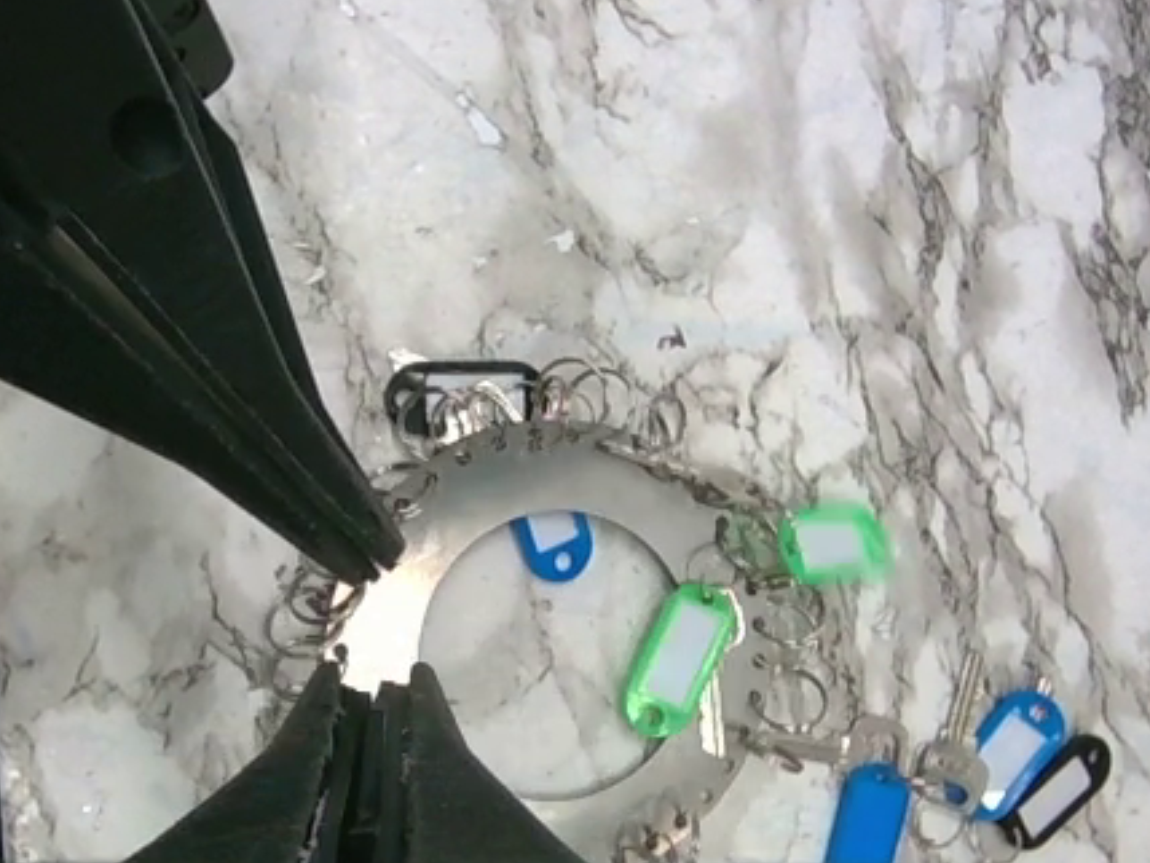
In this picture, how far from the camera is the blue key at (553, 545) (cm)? The depth is 31.9 cm.
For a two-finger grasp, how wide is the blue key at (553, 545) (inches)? About 0.9 in, judging by the image.
